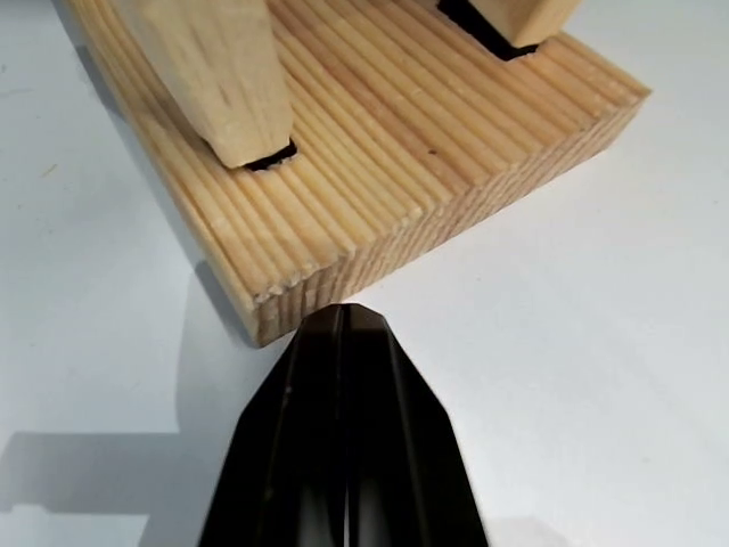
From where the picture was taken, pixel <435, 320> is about 10.7 cm away.
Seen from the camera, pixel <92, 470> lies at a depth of 8.3 cm.
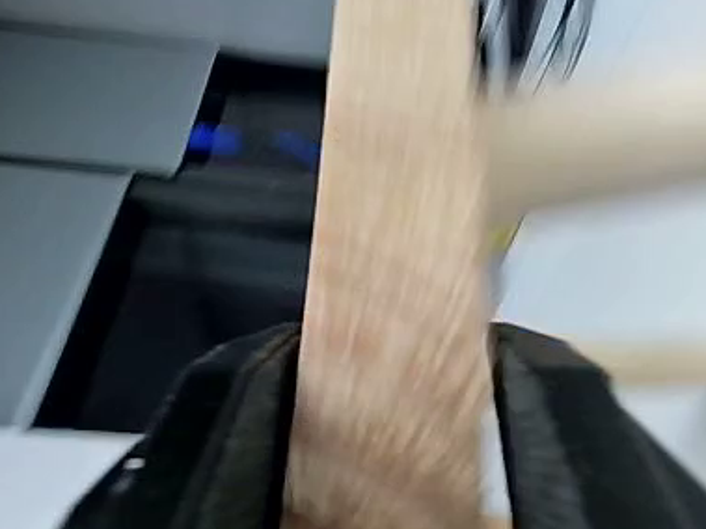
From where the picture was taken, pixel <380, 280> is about 8.9 cm away.
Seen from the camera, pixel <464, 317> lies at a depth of 8.5 cm.
